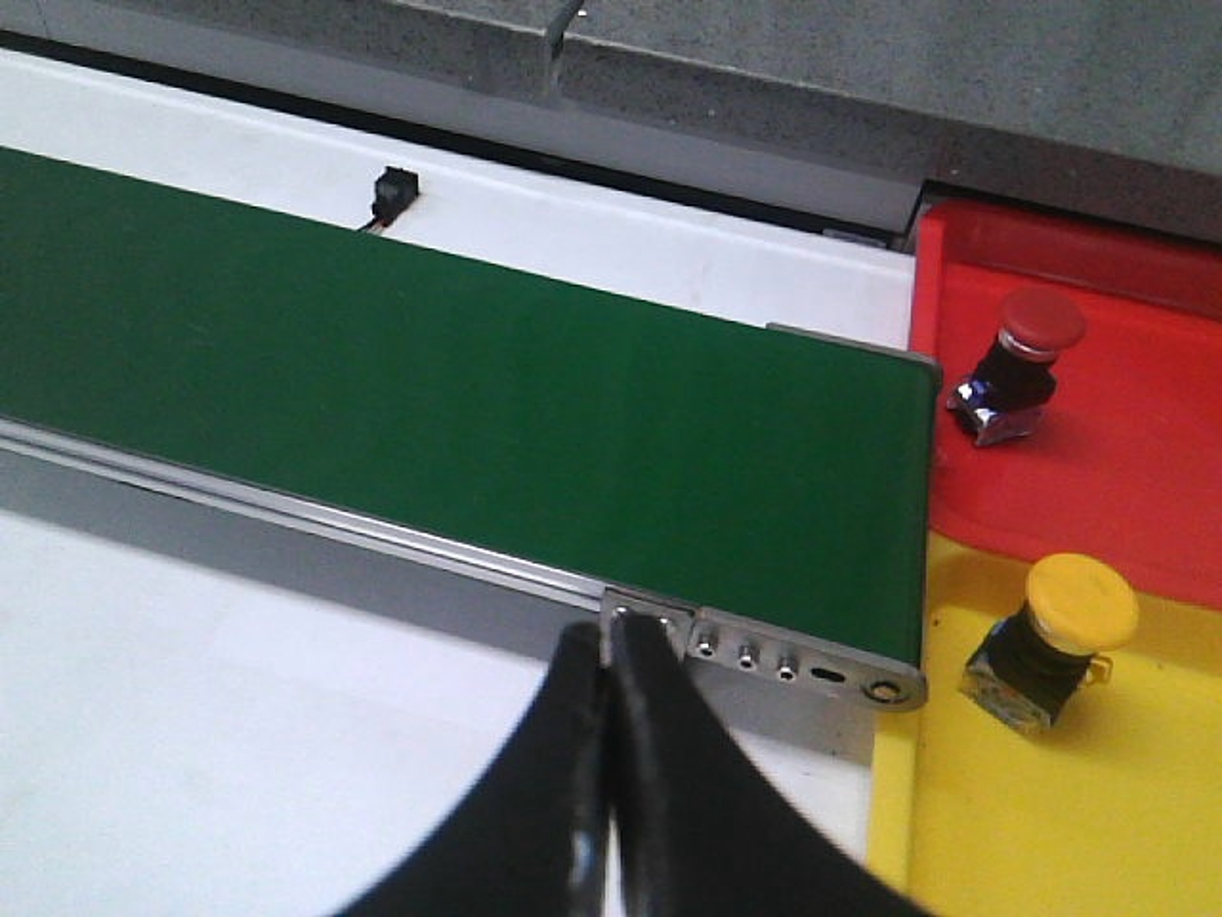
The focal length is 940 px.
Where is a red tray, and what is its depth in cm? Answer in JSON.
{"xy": [1114, 482], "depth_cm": 46.8}
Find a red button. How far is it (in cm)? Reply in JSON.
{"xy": [1041, 319], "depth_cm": 42.5}
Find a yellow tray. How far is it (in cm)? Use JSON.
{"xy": [1093, 816], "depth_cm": 35.8}
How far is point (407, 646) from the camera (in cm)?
38.5
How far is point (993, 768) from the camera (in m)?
0.368
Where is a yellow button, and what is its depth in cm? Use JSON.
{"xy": [1083, 602], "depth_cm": 33.1}
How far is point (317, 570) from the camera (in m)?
0.406
